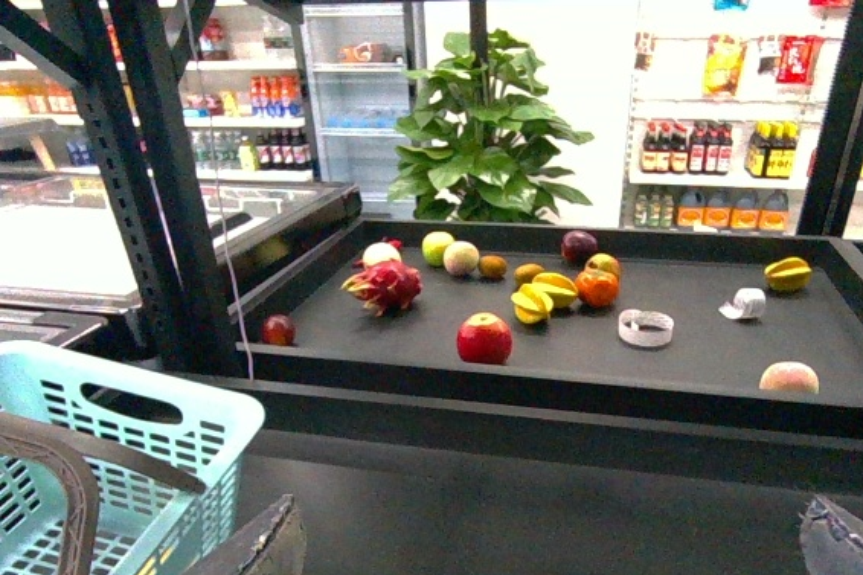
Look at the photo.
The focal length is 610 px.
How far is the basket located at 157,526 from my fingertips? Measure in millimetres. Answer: 434 mm
